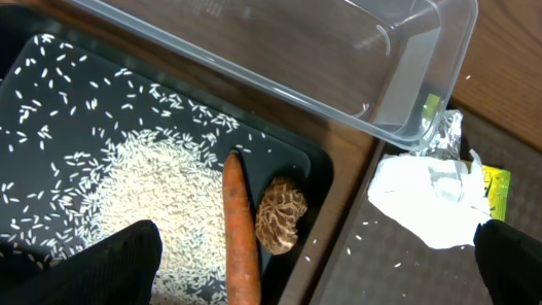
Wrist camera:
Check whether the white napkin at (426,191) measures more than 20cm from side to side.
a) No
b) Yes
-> a
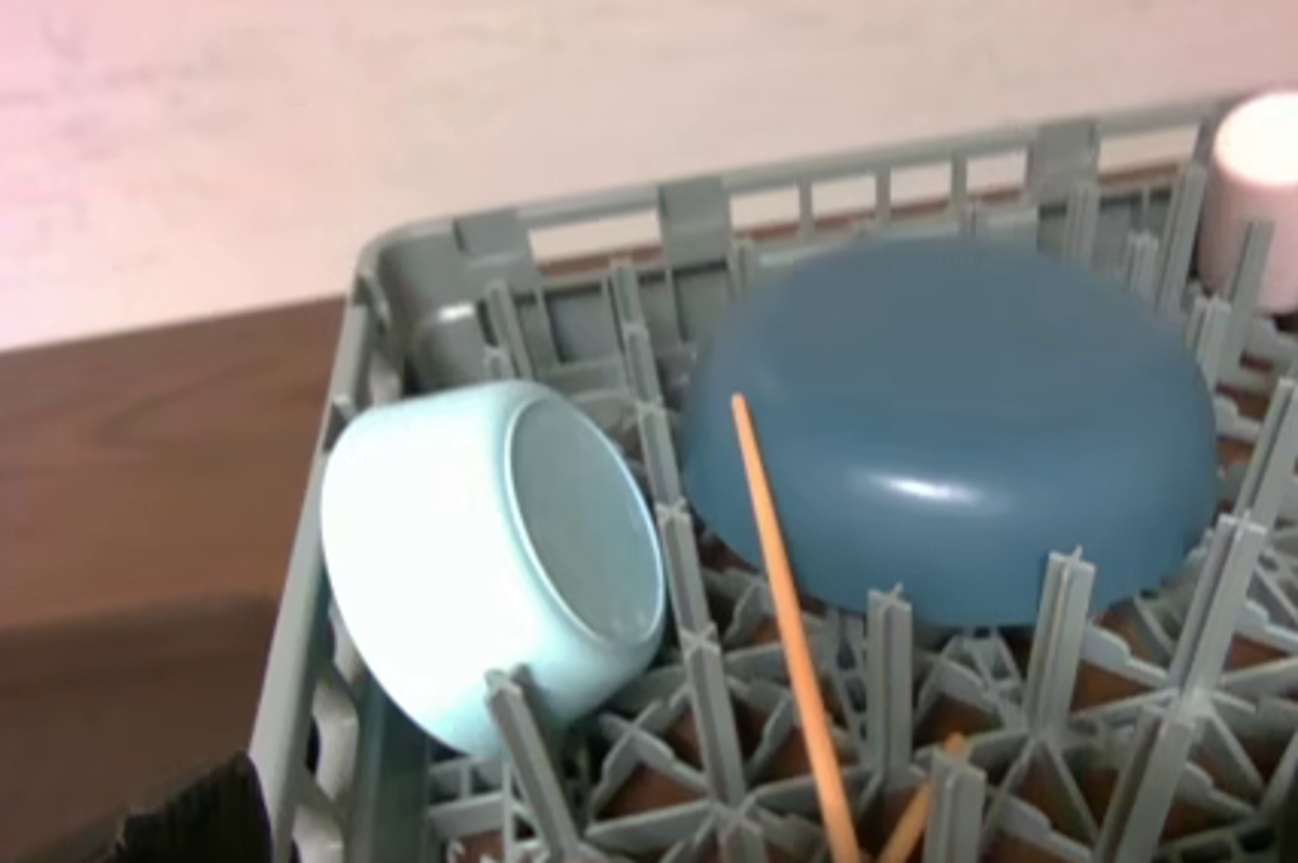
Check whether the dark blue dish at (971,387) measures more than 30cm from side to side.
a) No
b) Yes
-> a
